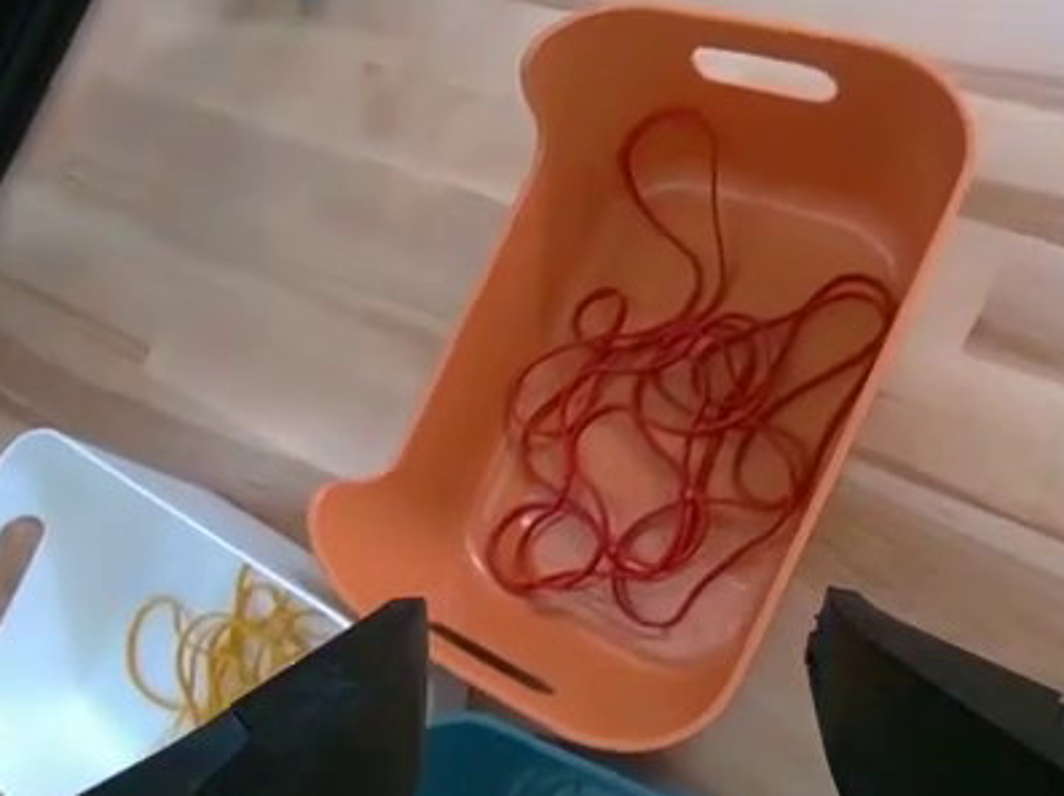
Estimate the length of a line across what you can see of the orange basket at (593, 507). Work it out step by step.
Real size ≈ 13.6 cm
Edges: (486, 277), (844, 449)
Apparent size = √((844 − 486)² + (449 − 277)²) = 397 px
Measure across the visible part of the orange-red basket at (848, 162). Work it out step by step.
Real size ≈ 13.6 cm
Edges: (486, 277), (844, 449)
Apparent size = √((844 − 486)² + (449 − 277)²) = 397 px
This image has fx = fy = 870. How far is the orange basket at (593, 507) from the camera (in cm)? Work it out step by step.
Distance = focal length × real size / apparent size = 870 × 13.6 / 397 = 29.8 cm
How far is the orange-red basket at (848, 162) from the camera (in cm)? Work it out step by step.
Distance = focal length × real size / apparent size = 870 × 13.6 / 397 = 29.8 cm
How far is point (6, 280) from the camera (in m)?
0.483
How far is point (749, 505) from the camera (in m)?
0.299
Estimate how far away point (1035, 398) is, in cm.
27.8
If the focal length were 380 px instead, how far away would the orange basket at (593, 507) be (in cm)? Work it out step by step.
Distance = focal length × real size / apparent size = 380 × 13.6 / 397 = 13.0 cm
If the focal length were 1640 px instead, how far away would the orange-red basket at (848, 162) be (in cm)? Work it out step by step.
Distance = focal length × real size / apparent size = 1640 × 13.6 / 397 = 56.2 cm
